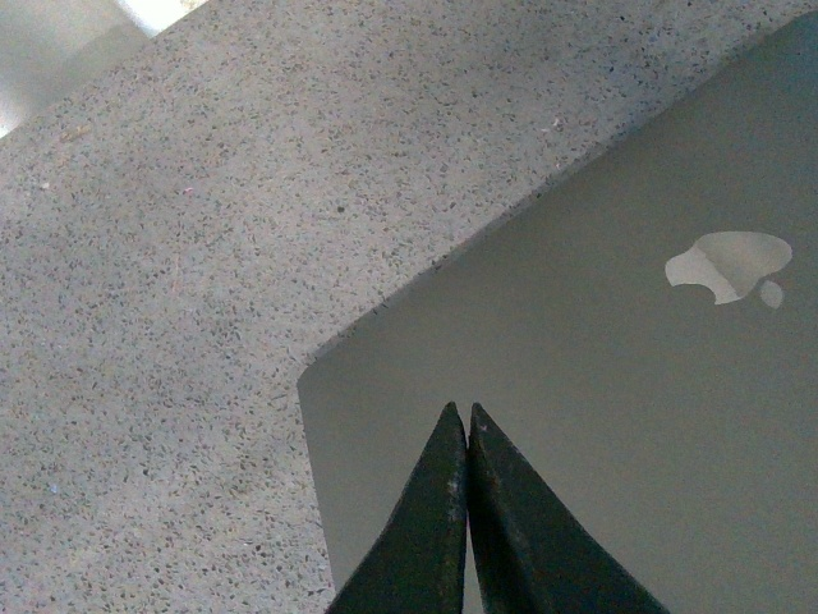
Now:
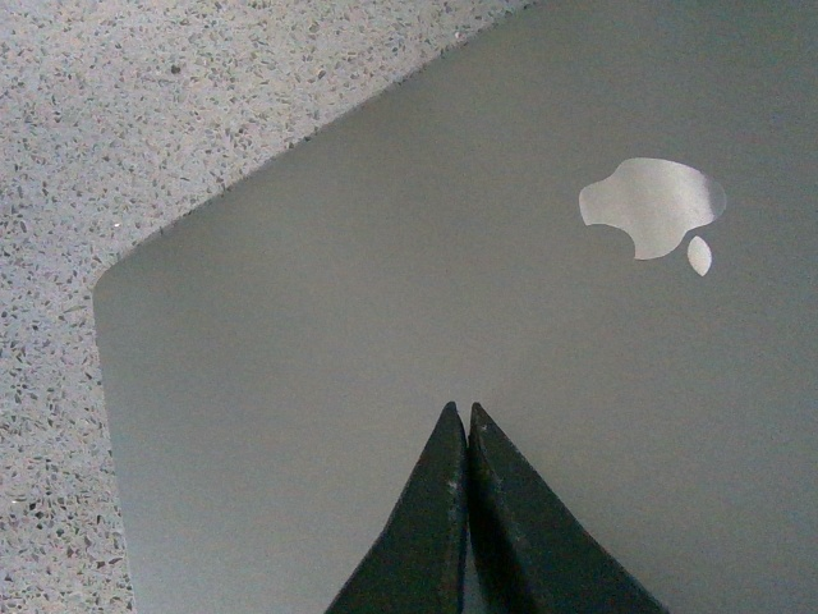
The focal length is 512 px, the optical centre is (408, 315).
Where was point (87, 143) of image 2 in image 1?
[279, 270]
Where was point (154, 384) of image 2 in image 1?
[342, 454]
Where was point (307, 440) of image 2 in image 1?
hidden
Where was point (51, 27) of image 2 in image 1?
[249, 185]
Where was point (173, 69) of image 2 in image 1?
[339, 209]
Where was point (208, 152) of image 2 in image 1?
[370, 272]
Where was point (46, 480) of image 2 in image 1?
[267, 528]
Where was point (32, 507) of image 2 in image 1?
[258, 548]
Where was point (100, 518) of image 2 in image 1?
[308, 557]
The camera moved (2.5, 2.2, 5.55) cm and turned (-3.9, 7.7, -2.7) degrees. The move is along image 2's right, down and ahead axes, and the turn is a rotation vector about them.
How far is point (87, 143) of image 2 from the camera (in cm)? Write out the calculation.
Same point in image 1: (279, 270)
Lens distortion: small
Without the rotation = (279, 270) rotated by (3.9, -7.7, 2.7) degrees = (205, 224)
Parallax in x = 205 - 87 = 118 px
Pixels from centre = 205 - 408 = -203 px
Depth = (focal length * move right - pixels from centre * move ahead) / parallax = (512 * 2.5 - (-203) * 5.55) / 118 = (1280 - (-1126.65)) / 118 = 2406.65 / 118 = 20.4 cm
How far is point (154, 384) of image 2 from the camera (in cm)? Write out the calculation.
Same point in image 1: (342, 454)
Lens distortion: small
Without the rotation = (342, 454) rotated by (3.9, -7.7, 2.7) degrees = (266, 416)
Parallax in x = 266 - 154 = 112 px
Pixels from centre = 266 - 408 = -142 px
Depth = (focal length * move right - pixels from centre * move ahead) / parallax = (512 * 2.5 - (-142) * 5.55) / 112 = (1280 - (-788.1)) / 112 = 2068.1 / 112 = 18.5 cm
